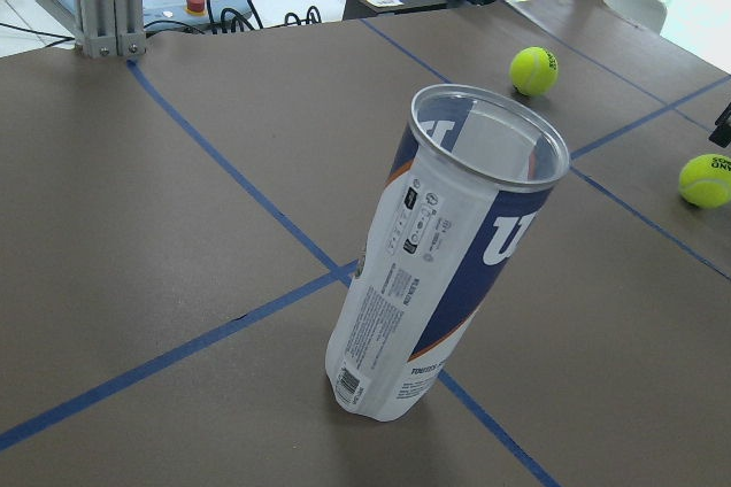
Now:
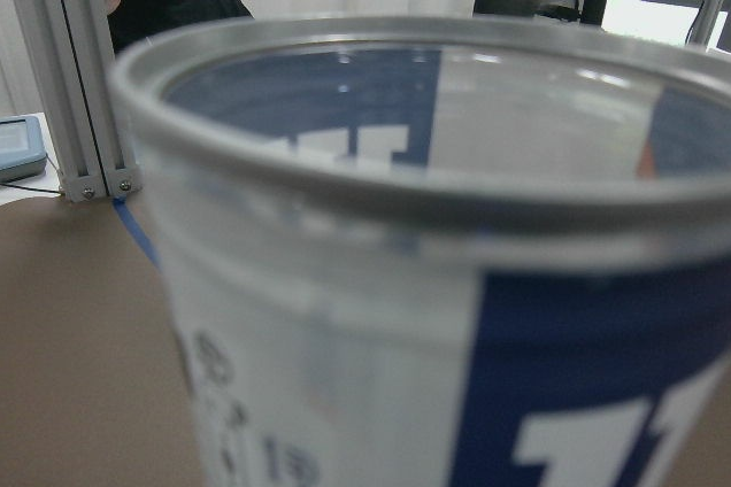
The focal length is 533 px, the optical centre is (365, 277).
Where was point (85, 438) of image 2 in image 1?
[178, 240]
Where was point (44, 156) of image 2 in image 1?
out of view
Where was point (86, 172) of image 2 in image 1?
[103, 33]
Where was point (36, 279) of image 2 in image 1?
[89, 125]
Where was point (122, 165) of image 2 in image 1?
[132, 30]
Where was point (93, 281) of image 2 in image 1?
[137, 133]
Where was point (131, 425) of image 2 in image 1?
[205, 235]
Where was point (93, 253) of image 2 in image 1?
[126, 108]
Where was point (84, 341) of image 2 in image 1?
[150, 178]
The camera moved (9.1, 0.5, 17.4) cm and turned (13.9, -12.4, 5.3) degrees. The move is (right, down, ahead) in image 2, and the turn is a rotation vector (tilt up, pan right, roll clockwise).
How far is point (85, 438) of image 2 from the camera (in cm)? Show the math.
In image 1: (178, 240)
Lens distortion: small
Corrected for the turn = (178, 240) rotated by (-13.9, 12.4, -5.3) degrees = (302, 381)
Shift in x = 302 − 85 = 217 px
Pixels from centre = 302 − 365 = -63 px
Depth = (focal length × move right − pixels from centre × move ahead) ÷ shift = (533 × 9.1 − (-63) × 17.4) ÷ 217 = (4850.3 − (-1096.2)) ÷ 217 = 5946.5 ÷ 217 = 27.4 cm
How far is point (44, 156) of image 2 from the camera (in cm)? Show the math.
In image 1: out of view, so can't triangulate
Estimated depth ≈ 78.4 cm
